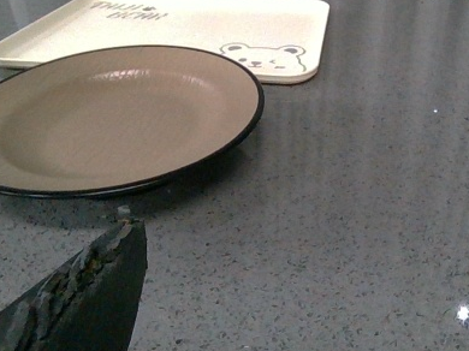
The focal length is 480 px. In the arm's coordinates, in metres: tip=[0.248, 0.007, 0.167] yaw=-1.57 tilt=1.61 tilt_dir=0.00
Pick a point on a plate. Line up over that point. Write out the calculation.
Plate: pixel (107, 122)
Where the gripper would land: below the picture
Error right in the picture ≈ -0.161 m
Error up in the picture ≈ 0.267 m
Picture right, in the arm's axes = (cos(yaw), sin(yaw)) = (cos(-1.57), sin(-1.57)) = (0.001, -1.000)
Picture up, in the arm's axes = (-sin(yaw), cos(yaw)) = (1.000, 0.001)
Move = error right × picture right + error up × picture up = -0.161 × (0.001, -1.000) + 0.267 × (1.000, 0.001) = (0.267, 0.161) m
Goal = tip + move = (0.248, 0.007) + (0.267, 0.161) = (0.515, 0.168) m
Distance to move = √(0.267² + 0.161²) = 0.312 m
Lined up before the move (within 0.02 m)? 0.312 ≥ 0.02, so no
